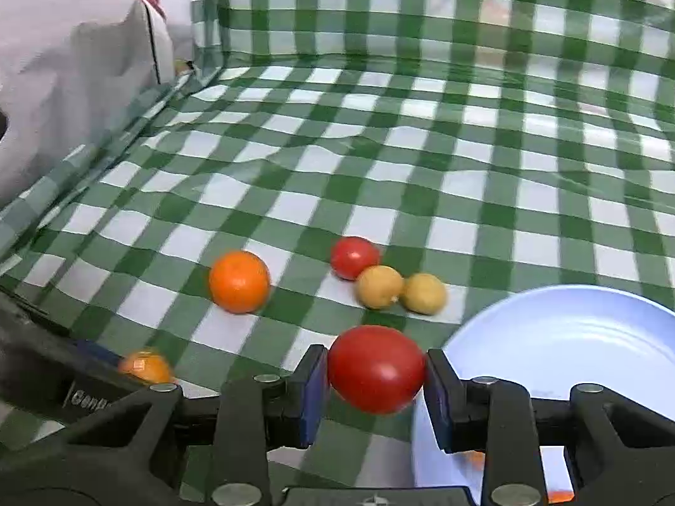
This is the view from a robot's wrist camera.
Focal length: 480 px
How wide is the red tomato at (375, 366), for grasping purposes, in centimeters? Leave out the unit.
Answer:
2.9
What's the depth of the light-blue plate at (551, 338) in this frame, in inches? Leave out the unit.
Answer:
10.6
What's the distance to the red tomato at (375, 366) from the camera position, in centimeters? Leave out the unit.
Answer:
13.3
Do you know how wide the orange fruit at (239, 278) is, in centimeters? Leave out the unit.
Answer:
3.9
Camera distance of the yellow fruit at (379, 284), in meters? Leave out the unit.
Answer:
0.294
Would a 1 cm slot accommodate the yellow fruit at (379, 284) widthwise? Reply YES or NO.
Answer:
NO
